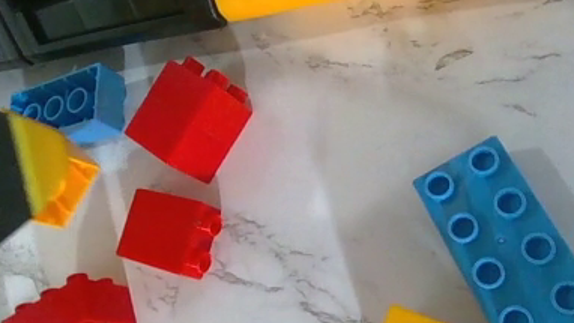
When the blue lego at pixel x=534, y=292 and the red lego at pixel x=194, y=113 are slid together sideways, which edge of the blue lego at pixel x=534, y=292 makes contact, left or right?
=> left
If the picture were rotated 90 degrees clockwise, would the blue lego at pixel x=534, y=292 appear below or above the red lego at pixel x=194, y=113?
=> below
